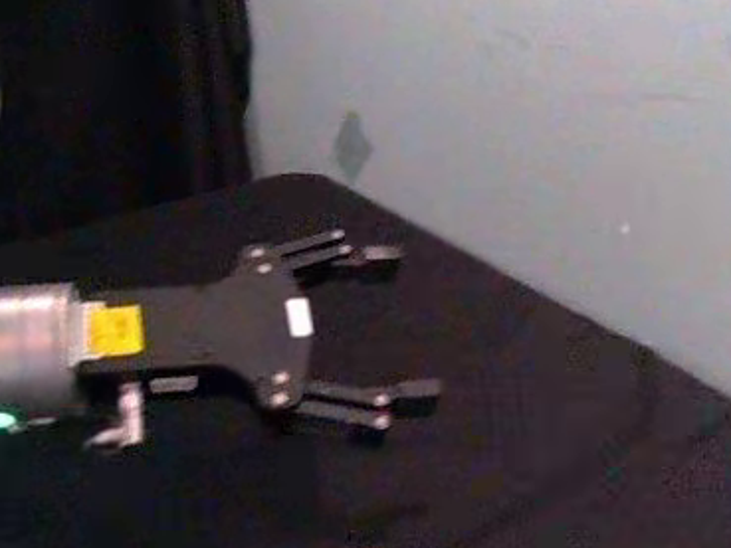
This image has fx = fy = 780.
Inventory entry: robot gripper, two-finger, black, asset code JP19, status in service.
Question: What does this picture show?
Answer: A black robotic gripper with its fingers open is held over a dark surface, with a pale wall and dark fabric behind it.

Question: Which is nearer to the camera, would you say: the point at <201, 72> or the point at <638, 366>?
Answer: It's the point at <638, 366>.

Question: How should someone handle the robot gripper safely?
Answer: Keep hands clear of its fingers and make sure it is powered off before touching it.

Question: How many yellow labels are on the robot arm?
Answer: Just one.

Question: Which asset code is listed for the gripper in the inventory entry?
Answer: The gripper's asset code is JP19.

